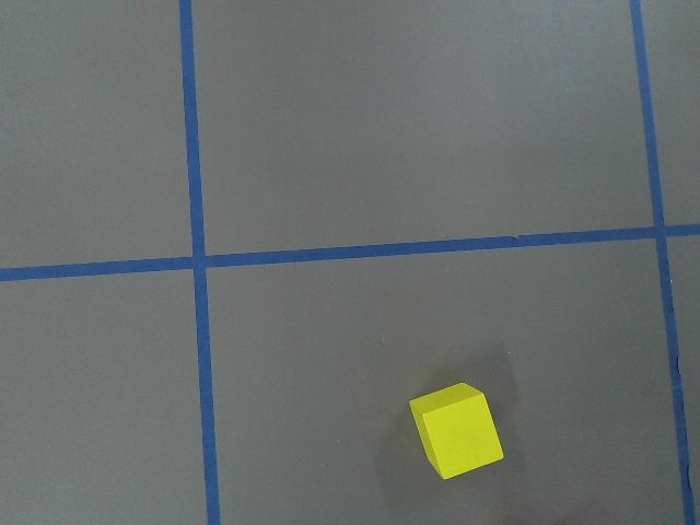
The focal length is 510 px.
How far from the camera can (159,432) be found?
0.402m

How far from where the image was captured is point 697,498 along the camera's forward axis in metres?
0.440

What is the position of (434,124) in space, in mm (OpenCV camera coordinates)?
(73, -121, 437)

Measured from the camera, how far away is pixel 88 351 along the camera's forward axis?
40.0 cm

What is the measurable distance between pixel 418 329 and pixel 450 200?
11.3cm

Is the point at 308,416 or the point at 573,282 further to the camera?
the point at 573,282

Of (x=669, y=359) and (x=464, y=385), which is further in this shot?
(x=669, y=359)

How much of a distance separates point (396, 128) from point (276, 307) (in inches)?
7.19

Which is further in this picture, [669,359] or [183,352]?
[669,359]

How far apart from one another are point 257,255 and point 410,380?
16.4cm

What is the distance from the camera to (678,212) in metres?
0.453

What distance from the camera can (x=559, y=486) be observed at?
1.408 feet

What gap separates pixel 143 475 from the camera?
0.399 meters

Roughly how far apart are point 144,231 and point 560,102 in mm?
372

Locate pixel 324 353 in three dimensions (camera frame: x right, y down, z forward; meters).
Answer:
(-0.021, 0.073, 0.417)

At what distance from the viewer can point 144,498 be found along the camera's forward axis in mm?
398

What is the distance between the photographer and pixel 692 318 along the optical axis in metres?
0.448

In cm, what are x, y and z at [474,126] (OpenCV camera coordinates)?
(10.7, -12.0, 44.0)

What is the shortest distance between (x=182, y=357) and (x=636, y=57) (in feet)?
1.558

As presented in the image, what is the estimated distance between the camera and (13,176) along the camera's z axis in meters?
0.402

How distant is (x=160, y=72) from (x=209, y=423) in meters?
0.289
